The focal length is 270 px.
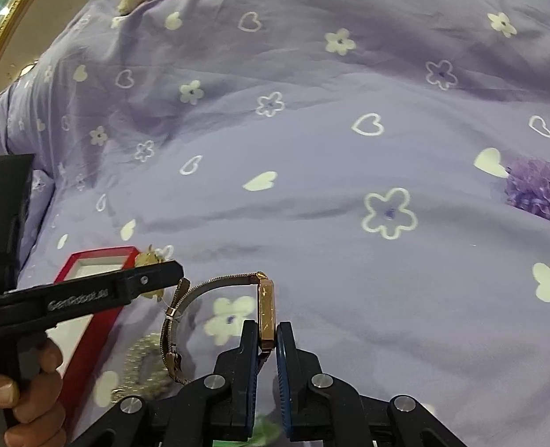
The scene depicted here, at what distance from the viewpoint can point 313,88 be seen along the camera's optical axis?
34.4 cm

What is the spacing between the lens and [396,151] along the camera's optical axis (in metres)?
0.251

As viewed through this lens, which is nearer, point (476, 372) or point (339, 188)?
point (476, 372)

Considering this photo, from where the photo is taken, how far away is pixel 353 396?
0.062 metres

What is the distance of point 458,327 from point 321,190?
161 mm

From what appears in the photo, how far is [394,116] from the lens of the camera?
281 mm

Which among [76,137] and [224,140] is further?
[76,137]

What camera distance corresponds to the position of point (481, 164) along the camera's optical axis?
0.679 ft

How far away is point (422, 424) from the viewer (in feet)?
0.156

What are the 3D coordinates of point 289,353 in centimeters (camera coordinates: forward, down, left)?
(8.7, 4.5, -0.5)

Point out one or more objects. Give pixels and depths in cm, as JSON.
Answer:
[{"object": "rose-gold watch", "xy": [265, 308], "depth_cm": 11.6}]

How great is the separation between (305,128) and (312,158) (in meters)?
0.061

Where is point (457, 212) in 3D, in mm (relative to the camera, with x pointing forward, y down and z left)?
(170, -12, -136)

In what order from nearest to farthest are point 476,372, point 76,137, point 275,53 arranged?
point 476,372 < point 275,53 < point 76,137

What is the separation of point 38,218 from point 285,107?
748 mm

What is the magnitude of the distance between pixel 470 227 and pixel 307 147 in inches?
7.70

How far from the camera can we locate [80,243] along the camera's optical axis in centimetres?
41.7

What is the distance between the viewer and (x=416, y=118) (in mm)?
267
